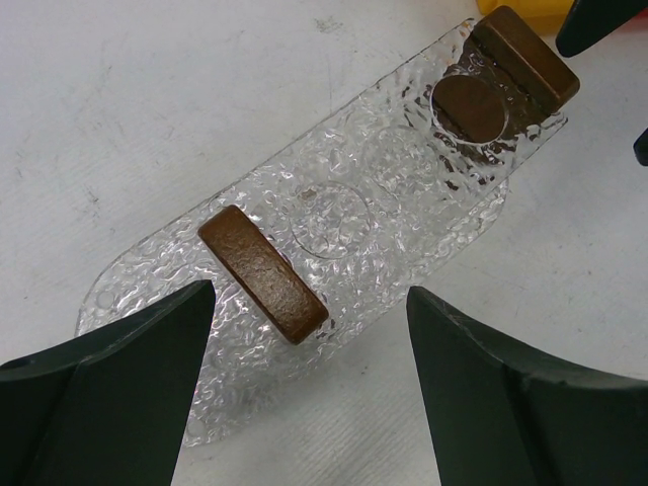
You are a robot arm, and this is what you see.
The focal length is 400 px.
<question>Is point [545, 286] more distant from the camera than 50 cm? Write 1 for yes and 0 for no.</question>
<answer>0</answer>
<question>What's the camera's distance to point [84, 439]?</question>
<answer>The camera is 7.2 cm from point [84, 439].</answer>
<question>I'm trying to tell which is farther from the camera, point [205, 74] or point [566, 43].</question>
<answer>Probably point [205, 74].</answer>
